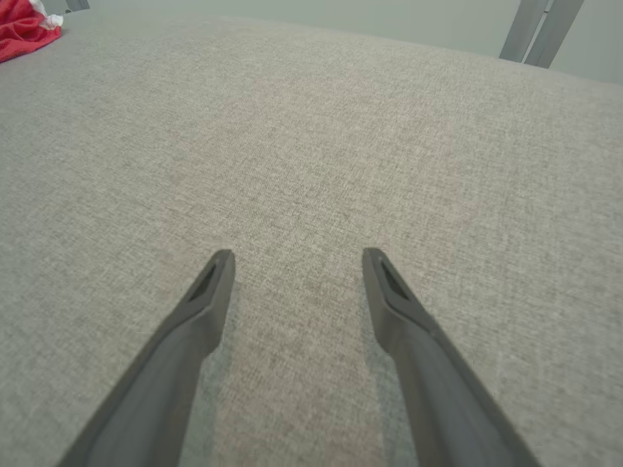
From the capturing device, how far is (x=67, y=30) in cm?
30.3

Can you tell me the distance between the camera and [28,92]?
0.695 feet

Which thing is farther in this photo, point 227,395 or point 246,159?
point 246,159

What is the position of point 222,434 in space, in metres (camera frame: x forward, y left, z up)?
(0.088, 0.025, -0.057)

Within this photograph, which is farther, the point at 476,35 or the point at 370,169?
the point at 476,35

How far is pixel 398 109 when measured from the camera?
187 millimetres

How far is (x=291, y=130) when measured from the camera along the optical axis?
174 mm

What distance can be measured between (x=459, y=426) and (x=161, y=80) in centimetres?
24.8

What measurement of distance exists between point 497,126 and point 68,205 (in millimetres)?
222

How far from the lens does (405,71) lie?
0.223 meters

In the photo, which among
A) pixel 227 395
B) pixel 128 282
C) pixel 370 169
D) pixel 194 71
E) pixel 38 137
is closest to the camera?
pixel 227 395

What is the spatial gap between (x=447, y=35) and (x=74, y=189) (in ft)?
1.913

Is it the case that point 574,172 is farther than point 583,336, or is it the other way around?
point 574,172

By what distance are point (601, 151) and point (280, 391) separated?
0.192 metres

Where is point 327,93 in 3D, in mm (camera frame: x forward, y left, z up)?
(200, -10, 87)

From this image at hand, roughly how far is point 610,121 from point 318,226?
0.185m

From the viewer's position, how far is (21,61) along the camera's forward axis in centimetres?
25.5

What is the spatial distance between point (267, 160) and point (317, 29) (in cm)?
20.5

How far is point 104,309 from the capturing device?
0.110m

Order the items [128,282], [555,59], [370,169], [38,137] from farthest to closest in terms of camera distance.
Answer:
[555,59] → [38,137] → [370,169] → [128,282]

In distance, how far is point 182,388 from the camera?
0.065m

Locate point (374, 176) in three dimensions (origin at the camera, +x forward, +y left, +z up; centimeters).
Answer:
(15.0, -2.9, 2.6)

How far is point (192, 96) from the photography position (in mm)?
198
